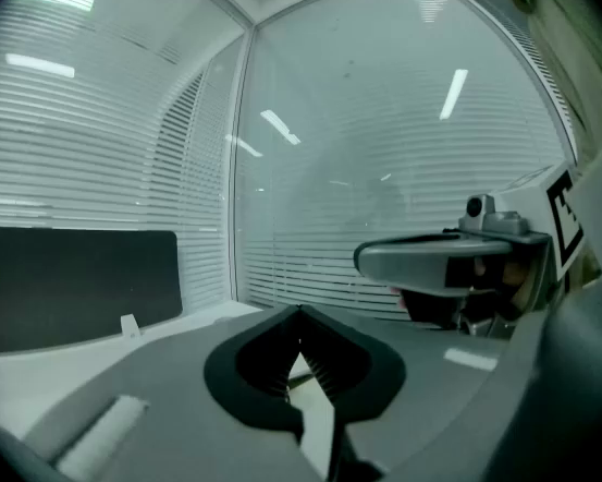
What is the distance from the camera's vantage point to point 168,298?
352 mm

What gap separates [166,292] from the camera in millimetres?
346

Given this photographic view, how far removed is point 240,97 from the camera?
1.799 ft

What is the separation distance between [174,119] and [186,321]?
611mm

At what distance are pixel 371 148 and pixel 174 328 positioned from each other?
72.7 centimetres

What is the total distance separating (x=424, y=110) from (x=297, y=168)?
0.392 meters

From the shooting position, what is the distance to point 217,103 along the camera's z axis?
46.8 cm

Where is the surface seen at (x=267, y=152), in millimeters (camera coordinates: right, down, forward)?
(-119, -309, 520)

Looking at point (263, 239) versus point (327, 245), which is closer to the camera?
point (327, 245)

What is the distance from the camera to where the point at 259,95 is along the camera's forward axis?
1.710 ft

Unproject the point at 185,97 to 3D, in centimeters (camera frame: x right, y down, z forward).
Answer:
(-38.0, -45.7, 35.6)

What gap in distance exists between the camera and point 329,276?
18.03 inches

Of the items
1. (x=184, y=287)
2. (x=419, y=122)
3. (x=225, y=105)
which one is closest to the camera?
(x=419, y=122)

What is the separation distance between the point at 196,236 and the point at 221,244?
0.103m

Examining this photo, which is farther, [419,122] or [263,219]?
[263,219]

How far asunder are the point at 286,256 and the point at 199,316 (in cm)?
34.3

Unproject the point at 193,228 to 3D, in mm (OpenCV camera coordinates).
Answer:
(-337, -35, 461)

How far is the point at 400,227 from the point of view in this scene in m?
0.357

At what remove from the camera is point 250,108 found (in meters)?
0.546

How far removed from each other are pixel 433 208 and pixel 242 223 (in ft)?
1.979

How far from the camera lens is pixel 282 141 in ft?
1.603

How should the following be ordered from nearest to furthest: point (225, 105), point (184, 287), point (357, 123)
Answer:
point (357, 123) < point (184, 287) < point (225, 105)

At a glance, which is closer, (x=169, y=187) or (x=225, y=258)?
(x=169, y=187)
